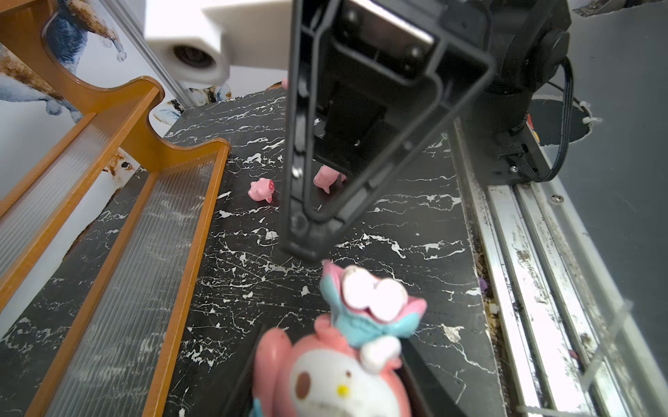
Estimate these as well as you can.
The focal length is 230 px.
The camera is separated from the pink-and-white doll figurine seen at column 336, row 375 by 2.4 inches.
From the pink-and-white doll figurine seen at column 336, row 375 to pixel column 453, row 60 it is 3.4 inches.
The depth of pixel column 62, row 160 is 12.5 inches.
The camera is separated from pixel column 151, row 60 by 25.5 inches.
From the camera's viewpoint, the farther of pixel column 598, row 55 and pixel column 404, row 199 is pixel column 598, row 55.
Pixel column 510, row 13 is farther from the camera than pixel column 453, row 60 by 5.9 inches.
